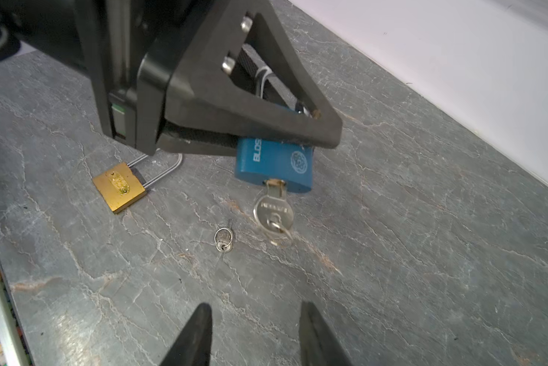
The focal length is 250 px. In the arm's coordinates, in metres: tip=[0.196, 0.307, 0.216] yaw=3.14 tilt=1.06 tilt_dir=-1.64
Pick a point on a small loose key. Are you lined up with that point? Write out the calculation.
Small loose key: at (224, 239)
Going straight down, the gripper lands at: (231, 341)
Error right in the picture ≈ -0.013 m
Error up in the picture ≈ 0.102 m
Picture right, in the arm's axes = (cos(yaw), sin(yaw)) = (cos(3.14), sin(3.14)) = (-1.000, 0.002)
Picture up, in the arm's axes = (-sin(yaw), cos(yaw)) = (-0.002, -1.000)
Move = error right * picture right + error up * picture up = -0.013 * (-1.000, 0.002) + 0.102 * (-0.002, -1.000) = (0.013, -0.102) m
Target = tip + move = (0.196, 0.307) + (0.013, -0.102) = (0.209, 0.205) m
Distance to move = sqrt(0.013^2 + (-0.102)^2) = 0.103 m
Lined up (within 0.02 m)? 0.103 >= 0.02, so no
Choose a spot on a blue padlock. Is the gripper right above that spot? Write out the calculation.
Blue padlock: at (274, 170)
Going straight down, the gripper lands at: (231, 341)
Error right in the picture ≈ 0.008 m
Error up in the picture ≈ 0.051 m
Picture right, in the arm's axes = (cos(yaw), sin(yaw)) = (cos(3.14), sin(3.14)) = (-1.000, 0.002)
Picture up, in the arm's axes = (-sin(yaw), cos(yaw)) = (-0.002, -1.000)
Move = error right * picture right + error up * picture up = 0.008 * (-1.000, 0.002) + 0.051 * (-0.002, -1.000) = (-0.008, -0.051) m
Target = tip + move = (0.196, 0.307) + (-0.008, -0.051) = (0.188, 0.256) m
Distance to move = sqrt((-0.008)^2 + (-0.051)^2) = 0.052 m
Lined up (within 0.02 m)? 0.052 >= 0.02, so no
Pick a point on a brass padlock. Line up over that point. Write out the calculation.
Brass padlock: at (120, 189)
Going straight down, the gripper lands at: (231, 341)
Error right in the picture ≈ -0.149 m
Error up in the picture ≈ 0.155 m
Picture right, in the arm's axes = (cos(yaw), sin(yaw)) = (cos(3.14), sin(3.14)) = (-1.000, 0.002)
Picture up, in the arm's axes = (-sin(yaw), cos(yaw)) = (-0.002, -1.000)
Move = error right * picture right + error up * picture up = -0.149 * (-1.000, 0.002) + 0.155 * (-0.002, -1.000) = (0.149, -0.155) m
Target = tip + move = (0.196, 0.307) + (0.149, -0.155) = (0.345, 0.152) m
Distance to move = sqrt(0.149^2 + (-0.155)^2) = 0.215 m
Lined up before the move (within 0.02 m)? 0.215 >= 0.02, so no
